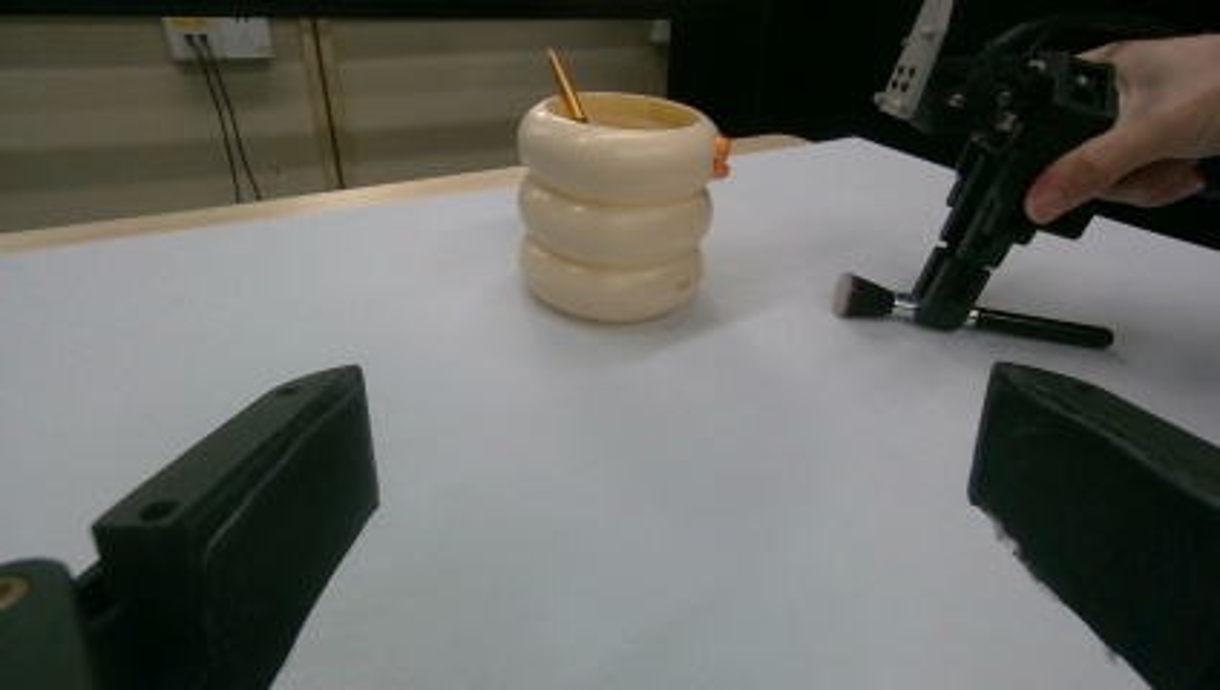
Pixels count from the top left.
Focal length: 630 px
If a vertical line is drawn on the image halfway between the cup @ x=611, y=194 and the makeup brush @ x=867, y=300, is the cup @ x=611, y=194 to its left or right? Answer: left
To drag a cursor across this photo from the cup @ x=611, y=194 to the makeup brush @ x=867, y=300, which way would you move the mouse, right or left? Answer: right
